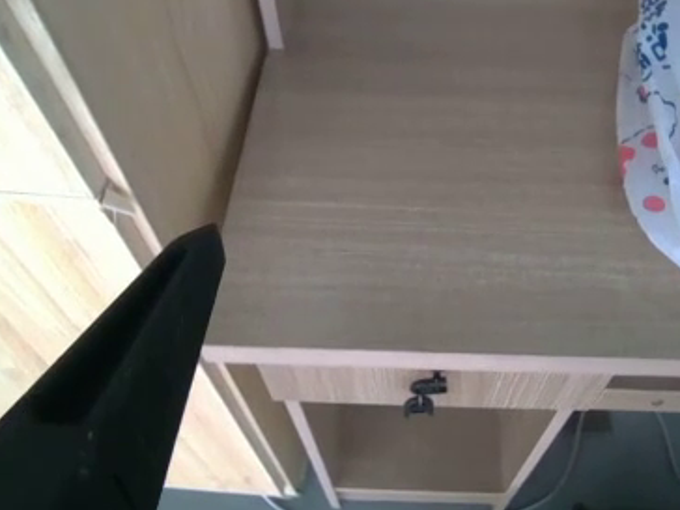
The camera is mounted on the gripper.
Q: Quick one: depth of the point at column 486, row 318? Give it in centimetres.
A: 44.6 centimetres, roughly.
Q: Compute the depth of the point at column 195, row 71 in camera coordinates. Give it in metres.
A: It's 0.487 metres away.
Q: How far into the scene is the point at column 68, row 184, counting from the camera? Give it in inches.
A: 14.8 inches, roughly.
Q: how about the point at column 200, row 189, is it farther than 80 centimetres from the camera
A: No.
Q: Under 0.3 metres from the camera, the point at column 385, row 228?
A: No.
